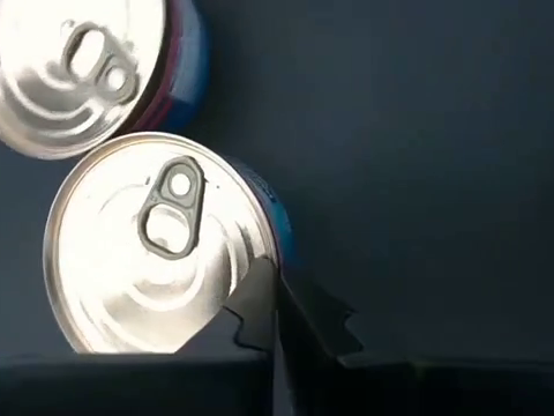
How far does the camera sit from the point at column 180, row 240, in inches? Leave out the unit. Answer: 4.5
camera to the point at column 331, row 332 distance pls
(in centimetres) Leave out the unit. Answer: 6.5
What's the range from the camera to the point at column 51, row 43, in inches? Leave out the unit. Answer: 4.9
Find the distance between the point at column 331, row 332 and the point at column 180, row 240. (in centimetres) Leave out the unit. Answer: 6.5
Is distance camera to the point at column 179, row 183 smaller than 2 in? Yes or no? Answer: no
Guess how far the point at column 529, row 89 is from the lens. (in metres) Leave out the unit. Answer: 0.125
